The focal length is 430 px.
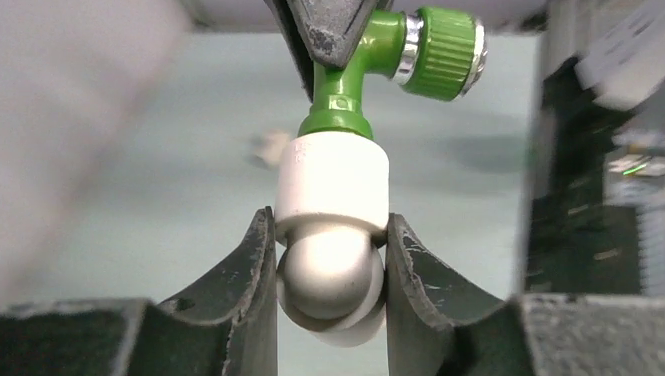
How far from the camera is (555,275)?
0.48 m

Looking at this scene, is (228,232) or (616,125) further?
(228,232)

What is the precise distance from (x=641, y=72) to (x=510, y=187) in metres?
0.21

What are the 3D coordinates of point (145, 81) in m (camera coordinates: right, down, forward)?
(-0.377, -0.215, 0.870)

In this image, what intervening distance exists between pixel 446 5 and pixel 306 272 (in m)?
0.79

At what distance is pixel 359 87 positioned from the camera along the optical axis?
6.43 inches

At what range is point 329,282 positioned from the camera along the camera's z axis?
11.7cm

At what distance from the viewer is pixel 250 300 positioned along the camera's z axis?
7.8cm

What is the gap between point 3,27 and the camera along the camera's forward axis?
24.64 inches

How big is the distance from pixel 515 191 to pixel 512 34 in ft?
1.05

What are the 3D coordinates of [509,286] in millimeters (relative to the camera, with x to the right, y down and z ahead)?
(206, 114, 496)

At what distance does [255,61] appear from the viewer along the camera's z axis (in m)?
0.83

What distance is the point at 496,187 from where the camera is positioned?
55.9 cm

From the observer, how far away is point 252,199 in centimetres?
66.2

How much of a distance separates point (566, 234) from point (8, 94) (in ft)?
2.60

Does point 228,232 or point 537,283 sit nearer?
point 537,283

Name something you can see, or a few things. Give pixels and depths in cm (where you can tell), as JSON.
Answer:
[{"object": "green faucet", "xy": [341, 98], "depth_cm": 15.2}, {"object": "thin silver ring", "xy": [410, 33]}, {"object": "ribbed round knob", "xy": [445, 54], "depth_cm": 17.6}, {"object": "white elbow fitting", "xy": [331, 191], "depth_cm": 12.6}]

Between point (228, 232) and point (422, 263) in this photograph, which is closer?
point (422, 263)
